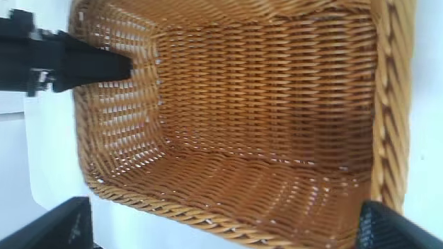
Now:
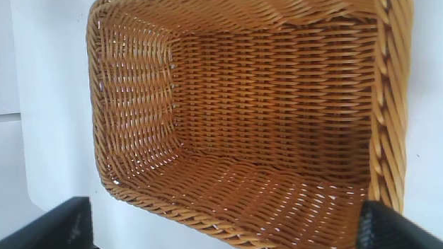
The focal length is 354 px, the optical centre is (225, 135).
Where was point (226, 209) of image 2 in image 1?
[219, 203]
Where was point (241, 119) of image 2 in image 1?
[231, 114]
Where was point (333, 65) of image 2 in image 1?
[326, 56]
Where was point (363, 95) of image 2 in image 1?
[355, 85]
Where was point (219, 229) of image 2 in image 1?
[212, 223]
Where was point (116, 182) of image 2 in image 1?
[100, 181]
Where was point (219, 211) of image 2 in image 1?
[213, 206]
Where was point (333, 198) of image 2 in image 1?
[328, 190]
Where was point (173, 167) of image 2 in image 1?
[159, 165]
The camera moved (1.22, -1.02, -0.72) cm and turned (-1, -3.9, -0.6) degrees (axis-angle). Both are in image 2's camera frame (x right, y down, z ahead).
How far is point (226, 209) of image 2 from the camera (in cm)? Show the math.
In image 1: (219, 203)
Lens distortion: small
With the camera's turn undone = (219, 203) rotated by (1, 3.9, 0.6) degrees = (242, 197)
Shift in x = 242 - 226 = 16 px
Pixels from centre = 242 - 225 = 17 px
Depth = (focal length * move right - pixels from centre * move ahead) / shift = (354 * 1.22 - 17 * (-0.72)) / 16 = (431.88 - (-12.24)) / 16 = 444.12 / 16 = 27.8 cm
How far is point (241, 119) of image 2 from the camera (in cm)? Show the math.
In image 1: (231, 114)
Lens distortion: small
With the camera's turn undone = (231, 114) rotated by (1, 3.9, 0.6) degrees = (255, 108)
Shift in x = 255 - 241 = 14 px
Pixels from centre = 255 - 225 = 30 px
Depth = (focal length * move right - pixels from centre * move ahead) / shift = (354 * 1.22 - 30 * (-0.72)) / 14 = (431.88 - (-21.6)) / 14 = 453.48 / 14 = 32.4 cm
